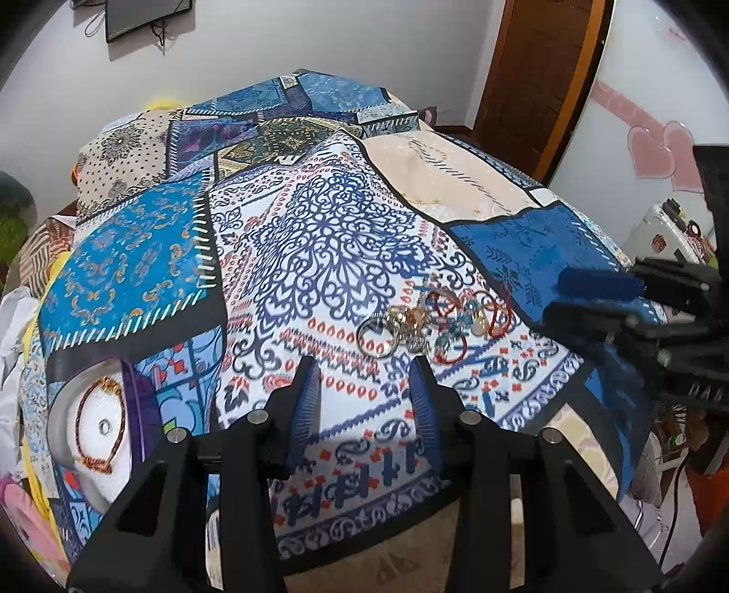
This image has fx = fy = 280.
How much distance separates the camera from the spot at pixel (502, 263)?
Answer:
171 mm
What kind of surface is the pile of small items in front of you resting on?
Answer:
A patterned patchwork cloth
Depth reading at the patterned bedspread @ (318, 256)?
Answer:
155 mm
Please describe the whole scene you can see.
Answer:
A patchwork cover with blue, white and cream patterned sections fills most of the view, with a small tangle of jewellery-like items near its middle and a white-lined, purple-sided container at the left. Dark gripper fingers reach in from the bottom, and another dark gripper-like device is at the right. Behind are pale walls, a brown wooden door and pink heart decorations.
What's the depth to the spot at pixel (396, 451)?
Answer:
99 mm
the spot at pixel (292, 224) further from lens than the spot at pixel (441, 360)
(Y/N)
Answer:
Y
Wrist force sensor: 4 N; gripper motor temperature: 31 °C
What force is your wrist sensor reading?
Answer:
4 N
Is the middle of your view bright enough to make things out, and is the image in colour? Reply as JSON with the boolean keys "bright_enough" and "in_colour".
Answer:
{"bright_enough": true, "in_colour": true}
